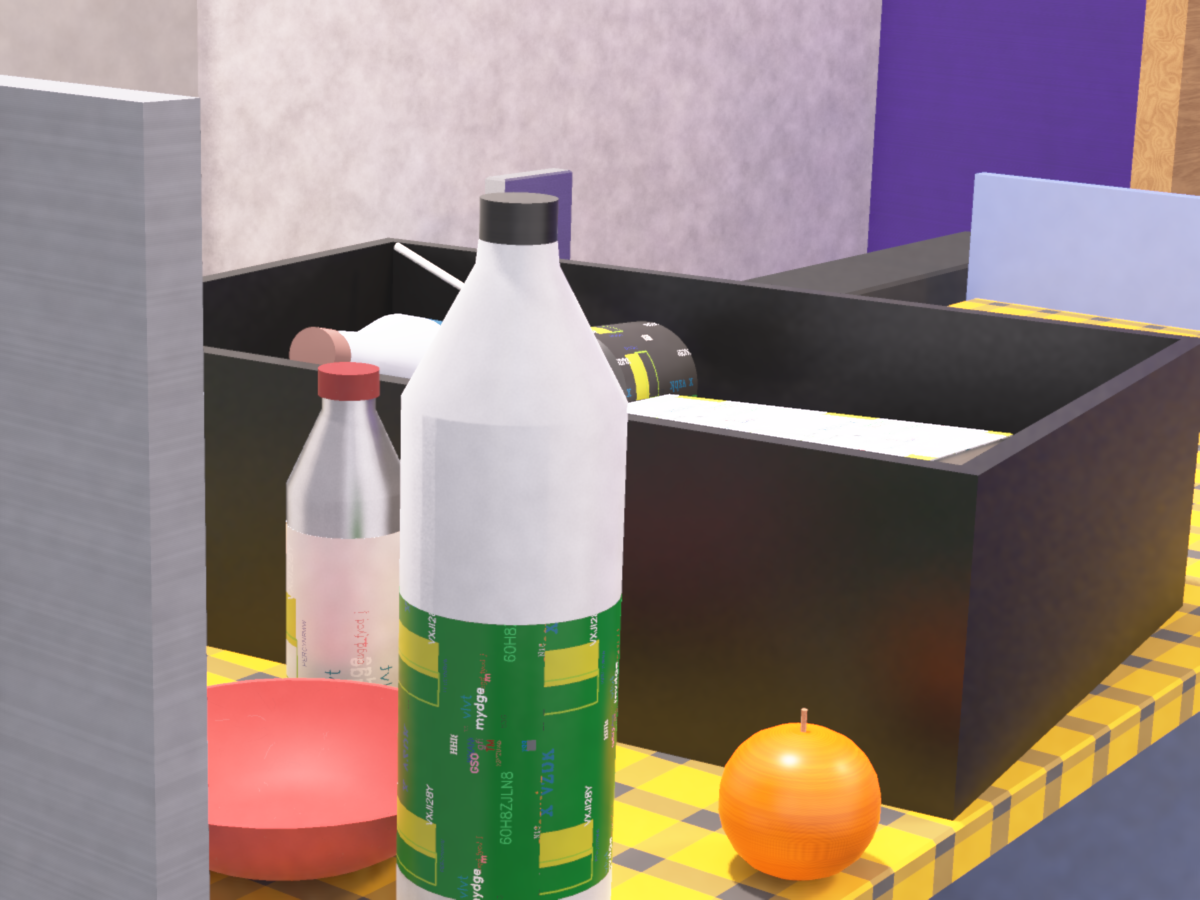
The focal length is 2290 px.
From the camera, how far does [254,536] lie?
4.152 feet

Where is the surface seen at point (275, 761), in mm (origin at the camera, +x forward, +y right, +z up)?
(1098, -156, -149)

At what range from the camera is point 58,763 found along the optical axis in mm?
651

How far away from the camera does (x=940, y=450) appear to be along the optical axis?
1.246 m

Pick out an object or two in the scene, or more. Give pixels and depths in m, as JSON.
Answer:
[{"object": "bottle", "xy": [344, 537], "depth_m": 1.109}]

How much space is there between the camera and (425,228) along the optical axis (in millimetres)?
4424

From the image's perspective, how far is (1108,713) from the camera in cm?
123.8

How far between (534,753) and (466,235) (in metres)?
3.669

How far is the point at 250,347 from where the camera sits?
1.522m

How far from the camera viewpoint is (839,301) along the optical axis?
58.57 inches

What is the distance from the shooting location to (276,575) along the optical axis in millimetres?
1263

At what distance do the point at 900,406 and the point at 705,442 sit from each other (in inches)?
15.54

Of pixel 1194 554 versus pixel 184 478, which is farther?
pixel 1194 554

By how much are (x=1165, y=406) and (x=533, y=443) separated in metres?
0.588

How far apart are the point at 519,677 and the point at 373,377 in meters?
0.282

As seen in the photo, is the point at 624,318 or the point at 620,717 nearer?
the point at 620,717

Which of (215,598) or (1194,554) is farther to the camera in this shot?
(1194,554)

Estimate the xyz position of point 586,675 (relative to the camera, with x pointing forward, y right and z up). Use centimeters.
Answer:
(88.4, -0.5, -8.7)
